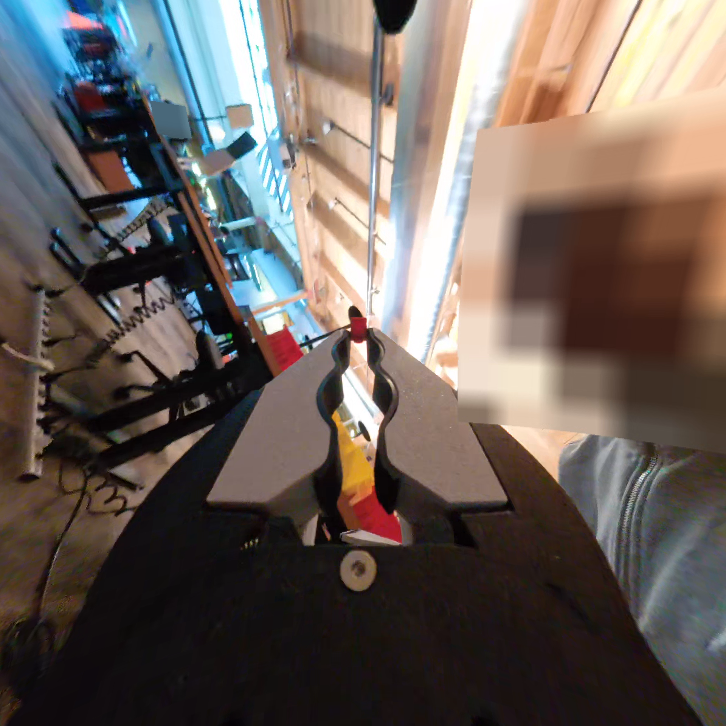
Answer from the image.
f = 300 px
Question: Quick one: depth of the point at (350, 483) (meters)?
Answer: Its depth is about 0.86 m.

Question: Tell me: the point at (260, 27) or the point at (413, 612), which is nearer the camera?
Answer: the point at (413, 612)

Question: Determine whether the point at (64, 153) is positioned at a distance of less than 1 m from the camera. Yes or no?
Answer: No

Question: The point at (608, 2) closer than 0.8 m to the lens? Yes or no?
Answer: No

